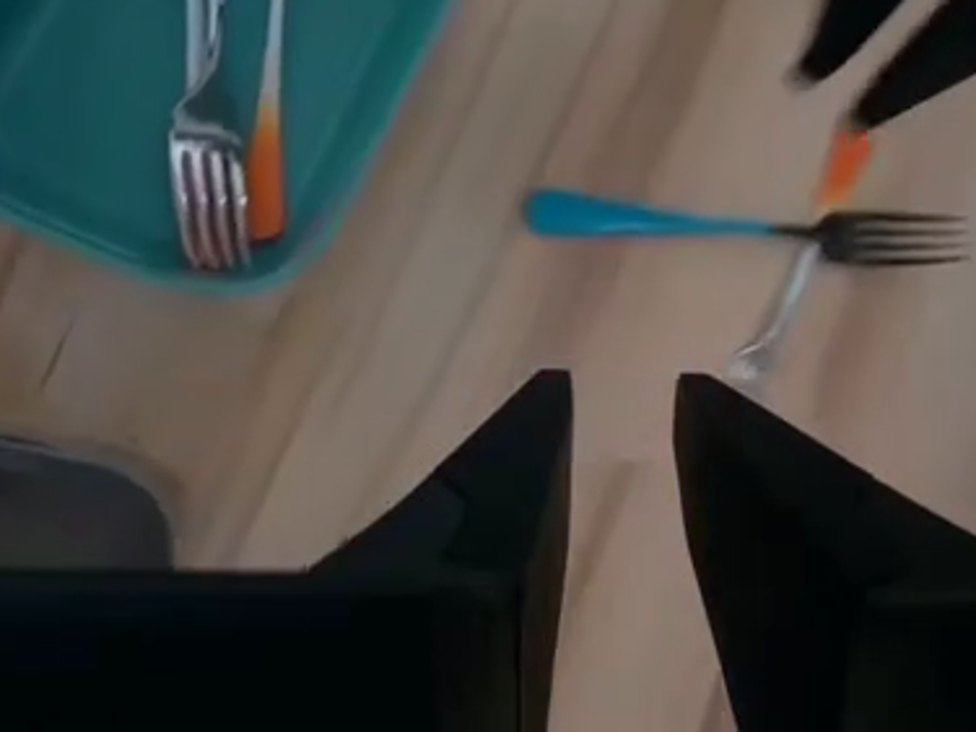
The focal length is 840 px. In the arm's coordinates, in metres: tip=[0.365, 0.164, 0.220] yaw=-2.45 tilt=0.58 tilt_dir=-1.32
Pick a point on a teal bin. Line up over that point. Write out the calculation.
Teal bin: pixel (3, 86)
Where the gripper would land: (431, 419)
Offset right in the picture ~ -0.155 m
Offset up in the picture ~ 0.115 m
Picture right, in the arm's axes = (cos(yaw), sin(yaw)) = (cos(-2.45), sin(-2.45)) = (-0.770, -0.638)
Picture up, in the arm's axes = (-sin(yaw), cos(yaw)) = (0.638, -0.770)
Move = offset right * picture right + offset up * picture up = -0.155 * (-0.770, -0.638) + 0.115 * (0.638, -0.770) = (0.193, 0.010) m
New position = tip + move = (0.365, 0.164) + (0.193, 0.010) = (0.558, 0.174) m
Length of the move = sqrt(0.193**2 + 0.010**2) = 0.193 m
Lined up already (within 0.02 m)? 0.193 >= 0.02, so no
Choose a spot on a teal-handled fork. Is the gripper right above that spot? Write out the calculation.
Teal-handled fork: pixel (863, 237)
Where the gripper would land: (431, 419)
Offset right in the picture ~ 0.203 m
Offset up in the picture ~ 0.084 m
Picture right, in the arm's axes = (cos(yaw), sin(yaw)) = (cos(-2.45), sin(-2.45)) = (-0.770, -0.638)
Picture up, in the arm's axes = (-sin(yaw), cos(yaw)) = (0.638, -0.770)
Move = offset right * picture right + offset up * picture up = 0.203 * (-0.770, -0.638) + 0.084 * (0.638, -0.770) = (-0.103, -0.194) m
New position = tip + move = (0.365, 0.164) + (-0.103, -0.194) = (0.262, -0.030) m
Length of the move = sqrt((-0.103)**2 + (-0.194)**2) = 0.220 m
Lined up (within 0.02 m)? 0.220 >= 0.02, so no
